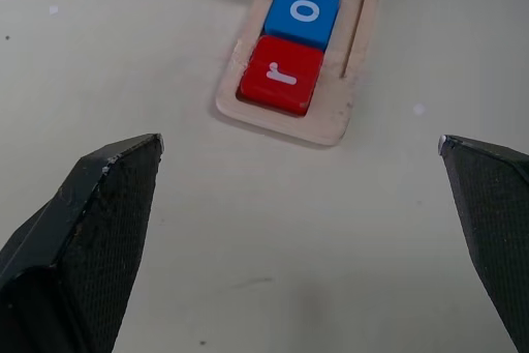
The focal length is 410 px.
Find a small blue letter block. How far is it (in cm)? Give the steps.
Position in the image: (302, 15)
Edges: (271, 6), (333, 24)
Size in the image = √((333 − 271)² + (24 − 6)²) = 65 px
True size ≈ 3.1 cm
Distance from the camera = focal length × true size / size in the image = 410 × 3.1 / 65 = 19.6 cm
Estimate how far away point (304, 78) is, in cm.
18.0
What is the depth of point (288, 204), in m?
0.163
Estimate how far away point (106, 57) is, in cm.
19.0
